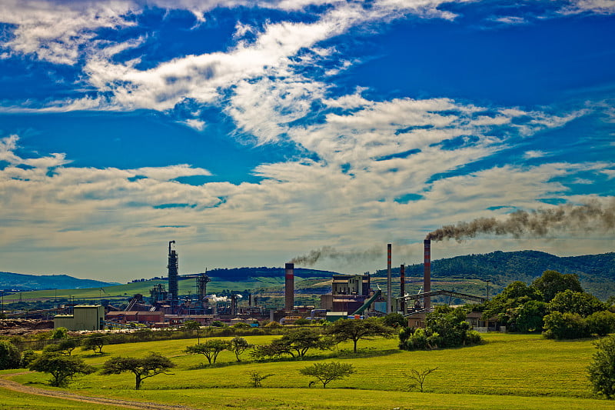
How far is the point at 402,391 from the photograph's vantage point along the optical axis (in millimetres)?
68688

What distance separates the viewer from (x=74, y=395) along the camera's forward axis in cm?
6575

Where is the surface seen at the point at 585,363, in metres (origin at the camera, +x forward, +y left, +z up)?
(75.31, -35.89, -20.45)

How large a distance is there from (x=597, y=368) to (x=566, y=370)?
11.8 meters

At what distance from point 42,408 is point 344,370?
121ft

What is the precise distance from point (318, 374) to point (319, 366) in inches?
63.3

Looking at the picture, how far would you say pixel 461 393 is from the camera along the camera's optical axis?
67000 millimetres

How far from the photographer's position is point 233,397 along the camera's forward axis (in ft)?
207

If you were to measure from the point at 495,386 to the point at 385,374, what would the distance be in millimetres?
15029

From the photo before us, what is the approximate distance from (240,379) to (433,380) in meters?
25.7

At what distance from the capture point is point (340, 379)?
251 feet

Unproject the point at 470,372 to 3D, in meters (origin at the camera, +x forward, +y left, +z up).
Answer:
(76.19, -21.34, -21.89)

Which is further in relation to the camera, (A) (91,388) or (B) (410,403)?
(A) (91,388)

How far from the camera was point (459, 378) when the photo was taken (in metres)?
72.9

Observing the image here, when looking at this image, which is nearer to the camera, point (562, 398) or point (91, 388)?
point (562, 398)

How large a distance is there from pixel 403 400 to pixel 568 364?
28617 mm

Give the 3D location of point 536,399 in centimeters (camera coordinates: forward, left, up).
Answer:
(6172, -2428, -2058)

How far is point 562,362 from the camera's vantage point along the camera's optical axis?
77.6m

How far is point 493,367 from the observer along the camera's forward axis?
258 ft

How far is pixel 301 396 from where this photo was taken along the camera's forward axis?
208 ft
